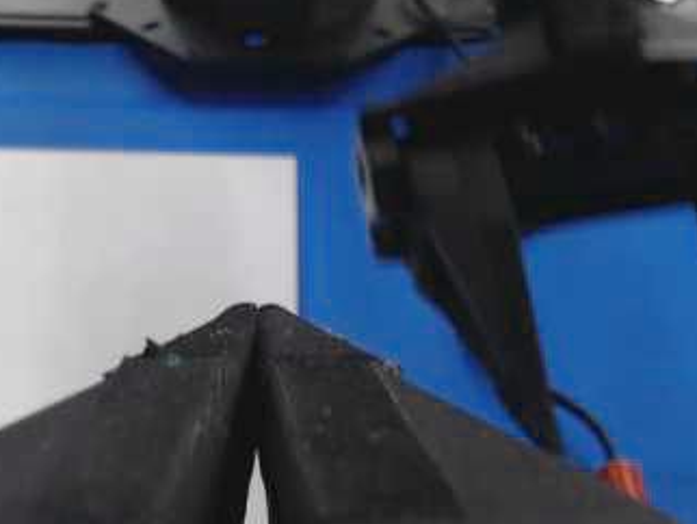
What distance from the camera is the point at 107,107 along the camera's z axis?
1.904 ft

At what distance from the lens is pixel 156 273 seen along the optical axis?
47.7 cm

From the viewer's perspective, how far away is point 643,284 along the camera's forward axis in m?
0.504

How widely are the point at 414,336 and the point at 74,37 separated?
25.7cm

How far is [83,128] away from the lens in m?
0.562

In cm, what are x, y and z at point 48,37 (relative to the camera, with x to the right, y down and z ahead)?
(-13.8, -10.3, 62.7)

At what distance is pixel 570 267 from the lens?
50.9 centimetres

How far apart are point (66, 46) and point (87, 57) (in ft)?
0.057

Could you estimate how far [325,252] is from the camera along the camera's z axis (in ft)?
1.634

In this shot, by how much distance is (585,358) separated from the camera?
46.4cm

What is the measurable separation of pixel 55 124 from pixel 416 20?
175 millimetres

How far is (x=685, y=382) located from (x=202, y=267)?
16.7cm

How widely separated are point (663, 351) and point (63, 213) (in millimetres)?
220

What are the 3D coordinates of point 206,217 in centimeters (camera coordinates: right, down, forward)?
(-5.3, -1.7, 51.1)

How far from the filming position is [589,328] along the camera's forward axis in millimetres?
478

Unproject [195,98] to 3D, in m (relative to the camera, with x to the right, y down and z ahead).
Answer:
(-0.066, -0.071, 0.592)

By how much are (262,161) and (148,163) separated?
0.046 metres

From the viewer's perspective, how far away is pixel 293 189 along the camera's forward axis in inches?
21.08
